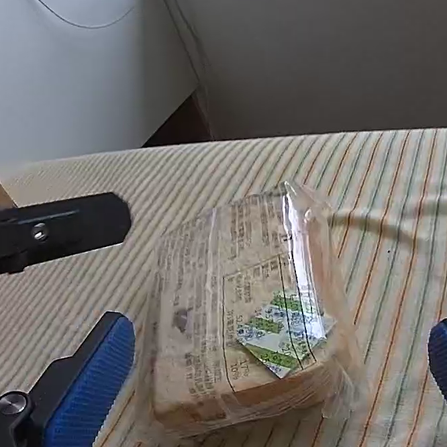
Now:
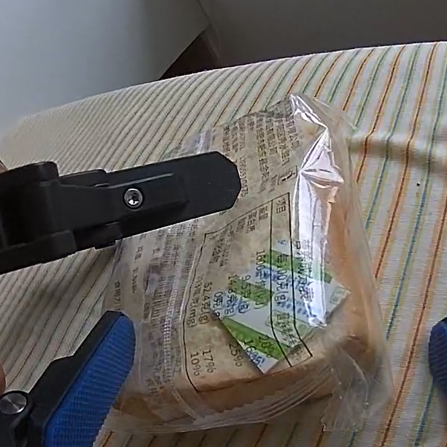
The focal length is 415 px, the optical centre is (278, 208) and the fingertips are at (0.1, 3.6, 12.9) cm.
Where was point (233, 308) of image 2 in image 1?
[252, 336]
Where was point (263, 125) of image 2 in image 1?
[265, 202]
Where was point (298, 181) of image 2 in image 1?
[296, 241]
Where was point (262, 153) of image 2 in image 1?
[265, 220]
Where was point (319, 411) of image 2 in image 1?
[315, 414]
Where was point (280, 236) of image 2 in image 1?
[286, 284]
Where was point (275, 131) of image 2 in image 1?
[274, 206]
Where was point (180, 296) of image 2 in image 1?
[215, 326]
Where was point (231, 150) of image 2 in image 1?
[239, 221]
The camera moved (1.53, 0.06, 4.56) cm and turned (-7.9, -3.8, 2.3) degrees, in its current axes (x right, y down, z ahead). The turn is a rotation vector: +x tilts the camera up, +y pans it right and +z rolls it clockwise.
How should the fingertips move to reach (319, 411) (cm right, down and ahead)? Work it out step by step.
Same point in image 1: (315, 414)
Lens distortion: too large to triangulate
Estimated depth ≈ 11.1 cm
Right of the camera ≈ 1.2 cm
Down from the camera ≈ 5.9 cm
Offset = (right, down, depth) − fingertips = (1.2, 5.9, 11.1) − (0.1, 3.6, 12.9) = (1.1, 2.3, -1.8) cm
Is that point where the fingertips would close? maybe
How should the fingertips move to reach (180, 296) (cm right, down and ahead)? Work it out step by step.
Same point in image 1: (215, 326)
Lens distortion: small
Corrected for the turn = (215, 326) rotated by (7.9, 3.8, -2.3) degrees = (248, 267)
Shift in x = 248 − 180 = 68 px
Pixels from centre = 248 − 278 = -30 px
Depth = (focal length × move right − pixels from centre × move ahead) / shift = (415 × 1.53 − (-30) × 4.56) / 68 = (634.95 − (-136.8)) / 68 = 771.75 / 68 = 11.3 cm
Right of the camera = (x − centre x) × depth / focal length = (180 − 278) × 11.3 / 415 = -2.7 cm
Down from the camera = (y − centre y) × depth / focal length = (296 − 208) × 11.3 / 415 = 2.4 cm
Offset = (right, down, depth) − fingertips = (-2.7, 2.4, 11.3) − (0.1, 3.6, 12.9) = (-2.8, -1.2, -1.6) cm
Is that point where the fingertips would close? maybe
